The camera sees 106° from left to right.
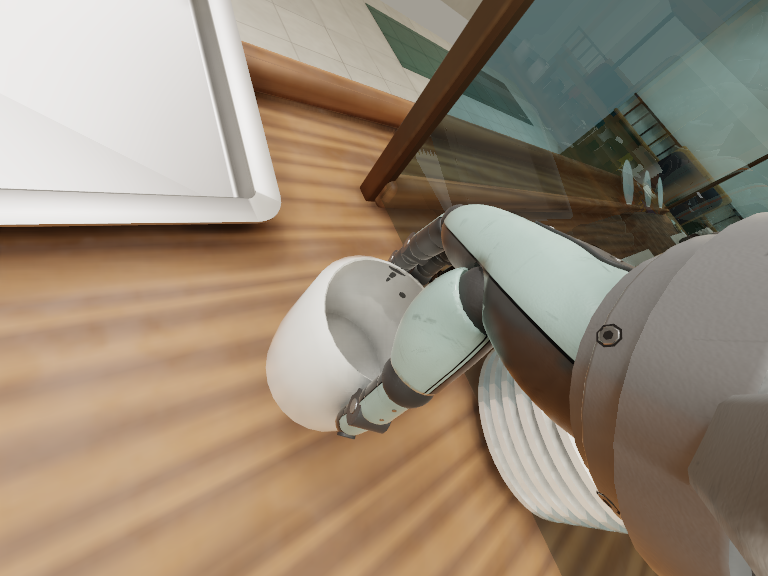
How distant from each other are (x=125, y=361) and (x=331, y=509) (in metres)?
0.20

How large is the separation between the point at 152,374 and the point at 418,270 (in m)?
0.22

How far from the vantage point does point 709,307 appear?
1.40 inches

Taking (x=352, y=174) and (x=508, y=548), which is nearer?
(x=508, y=548)

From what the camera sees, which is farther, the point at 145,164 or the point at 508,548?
the point at 508,548

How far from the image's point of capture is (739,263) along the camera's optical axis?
36 millimetres

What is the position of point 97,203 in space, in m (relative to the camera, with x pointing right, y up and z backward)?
(-0.210, 0.062, -0.212)

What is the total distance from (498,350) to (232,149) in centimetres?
35.1

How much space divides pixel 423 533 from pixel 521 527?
0.469ft

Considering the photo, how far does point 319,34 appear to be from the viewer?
106.89 inches

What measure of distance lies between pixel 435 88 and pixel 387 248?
202mm

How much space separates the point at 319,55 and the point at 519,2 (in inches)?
117.46

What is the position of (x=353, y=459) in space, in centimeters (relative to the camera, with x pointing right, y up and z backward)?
(-2.9, -16.2, -27.3)

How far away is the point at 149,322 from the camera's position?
237 mm

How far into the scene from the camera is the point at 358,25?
130.22 inches

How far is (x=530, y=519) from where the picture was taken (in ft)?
1.14

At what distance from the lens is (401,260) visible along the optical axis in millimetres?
188

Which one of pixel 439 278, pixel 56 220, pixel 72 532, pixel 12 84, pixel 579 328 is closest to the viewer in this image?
pixel 579 328

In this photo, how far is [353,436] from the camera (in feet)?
0.49

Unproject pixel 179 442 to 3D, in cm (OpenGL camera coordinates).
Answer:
(-15.1, -11.4, -21.4)

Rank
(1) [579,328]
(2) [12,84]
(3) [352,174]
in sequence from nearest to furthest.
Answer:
(1) [579,328] < (2) [12,84] < (3) [352,174]

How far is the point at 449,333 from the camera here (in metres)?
0.09

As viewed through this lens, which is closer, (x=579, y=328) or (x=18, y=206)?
(x=579, y=328)
